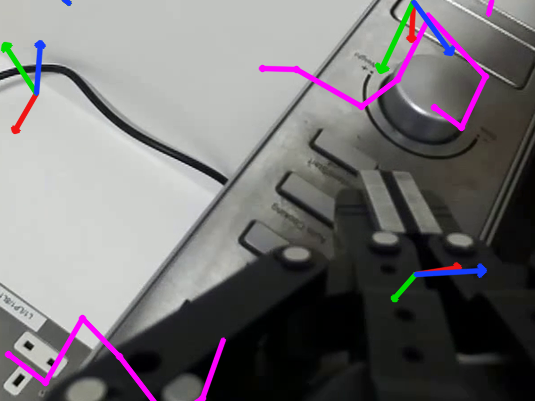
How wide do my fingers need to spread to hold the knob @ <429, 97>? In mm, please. 31 millimetres
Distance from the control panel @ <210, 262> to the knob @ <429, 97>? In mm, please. 97 millimetres
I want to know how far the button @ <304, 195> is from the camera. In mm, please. 194 millimetres
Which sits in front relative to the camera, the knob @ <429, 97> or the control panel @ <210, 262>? the control panel
